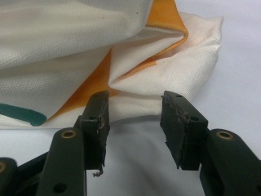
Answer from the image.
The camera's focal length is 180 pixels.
(1) Is it the case that pixel column 6, row 45 is closer to the camera than the bag near column 157, row 77?
Solution: yes
(2) Could you check which is nearer to the camera, pixel column 253, row 37 or pixel column 41, row 39?
Solution: pixel column 41, row 39
(3) please estimate depth for pixel column 128, row 30
I need it in meters. Digits only.
Solution: 0.078
